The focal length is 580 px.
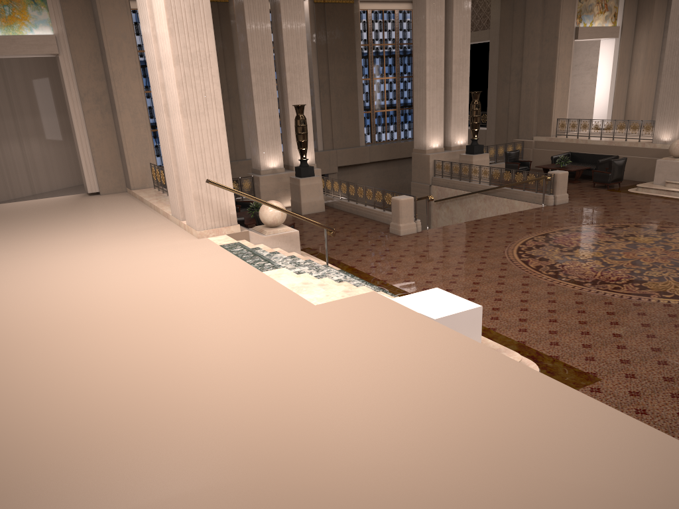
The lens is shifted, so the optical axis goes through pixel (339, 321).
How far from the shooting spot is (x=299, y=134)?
15337 mm

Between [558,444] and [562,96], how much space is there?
64.4 feet

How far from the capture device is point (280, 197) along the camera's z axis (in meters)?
16.8

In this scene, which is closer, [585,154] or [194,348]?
[194,348]

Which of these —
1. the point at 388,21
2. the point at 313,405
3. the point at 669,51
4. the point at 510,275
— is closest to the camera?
the point at 313,405

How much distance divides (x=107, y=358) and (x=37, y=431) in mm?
1241

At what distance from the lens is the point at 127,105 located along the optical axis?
45.1 feet

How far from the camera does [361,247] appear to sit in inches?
485

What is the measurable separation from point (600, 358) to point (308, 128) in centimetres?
1224

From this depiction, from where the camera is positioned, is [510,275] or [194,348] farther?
[510,275]

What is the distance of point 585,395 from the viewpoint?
4.32 m

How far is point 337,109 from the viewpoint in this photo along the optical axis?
2429cm

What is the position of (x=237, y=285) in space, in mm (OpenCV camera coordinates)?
(-1260, -440, 7230)

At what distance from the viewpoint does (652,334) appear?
7.52m

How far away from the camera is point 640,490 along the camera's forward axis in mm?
3315

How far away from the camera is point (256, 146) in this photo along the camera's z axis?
16435mm

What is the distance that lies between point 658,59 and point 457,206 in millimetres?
11062

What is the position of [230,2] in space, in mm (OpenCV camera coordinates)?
(-3943, -11546, 21120)

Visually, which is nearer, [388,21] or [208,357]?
[208,357]

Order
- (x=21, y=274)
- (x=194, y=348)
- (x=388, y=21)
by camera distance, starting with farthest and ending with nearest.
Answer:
(x=388, y=21)
(x=21, y=274)
(x=194, y=348)

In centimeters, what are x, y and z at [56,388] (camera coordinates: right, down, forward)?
(-238, 56, 492)

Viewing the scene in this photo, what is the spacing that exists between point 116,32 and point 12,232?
5.41 metres

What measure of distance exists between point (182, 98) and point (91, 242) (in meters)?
2.92
